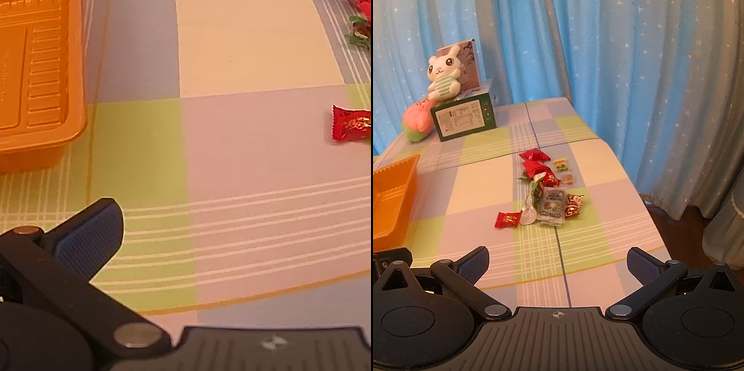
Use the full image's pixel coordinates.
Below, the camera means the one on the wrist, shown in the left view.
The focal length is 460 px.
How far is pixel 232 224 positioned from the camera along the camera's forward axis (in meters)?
0.317

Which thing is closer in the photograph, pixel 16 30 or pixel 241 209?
pixel 241 209

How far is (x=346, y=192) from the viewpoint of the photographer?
1.073 ft

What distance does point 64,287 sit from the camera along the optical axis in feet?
0.264

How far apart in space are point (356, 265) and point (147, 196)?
152mm

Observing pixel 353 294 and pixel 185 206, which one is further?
pixel 185 206

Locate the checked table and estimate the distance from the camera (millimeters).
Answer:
(224, 47), 408 millimeters

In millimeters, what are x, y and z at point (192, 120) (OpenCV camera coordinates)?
(6, -51, 364)

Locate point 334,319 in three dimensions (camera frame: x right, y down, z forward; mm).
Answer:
(91, 89, 280)

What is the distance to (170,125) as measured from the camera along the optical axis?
36.2cm

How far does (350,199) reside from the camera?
325mm

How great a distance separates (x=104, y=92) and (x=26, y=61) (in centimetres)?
8.7

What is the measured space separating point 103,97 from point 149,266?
0.151 metres

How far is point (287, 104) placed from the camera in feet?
1.225

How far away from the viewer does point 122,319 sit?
72 millimetres

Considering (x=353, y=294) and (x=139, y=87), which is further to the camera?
(x=139, y=87)

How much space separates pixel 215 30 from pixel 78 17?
0.471 feet

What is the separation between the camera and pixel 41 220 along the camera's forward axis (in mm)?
317
